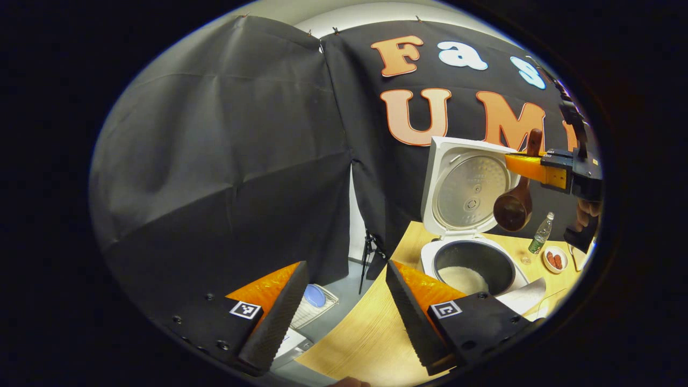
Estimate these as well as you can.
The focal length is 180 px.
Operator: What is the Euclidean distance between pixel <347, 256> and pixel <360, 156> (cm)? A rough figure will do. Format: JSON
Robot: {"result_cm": 79}
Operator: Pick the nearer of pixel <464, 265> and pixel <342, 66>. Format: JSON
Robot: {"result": "pixel <464, 265>"}
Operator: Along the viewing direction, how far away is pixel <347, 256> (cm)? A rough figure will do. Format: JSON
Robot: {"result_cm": 118}
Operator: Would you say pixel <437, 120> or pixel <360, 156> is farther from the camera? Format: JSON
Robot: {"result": "pixel <360, 156>"}
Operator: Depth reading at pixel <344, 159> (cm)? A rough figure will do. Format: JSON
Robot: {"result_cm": 88}
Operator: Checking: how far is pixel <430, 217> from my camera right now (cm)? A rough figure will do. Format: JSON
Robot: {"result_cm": 33}
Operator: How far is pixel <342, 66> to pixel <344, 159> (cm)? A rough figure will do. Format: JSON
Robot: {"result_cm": 63}
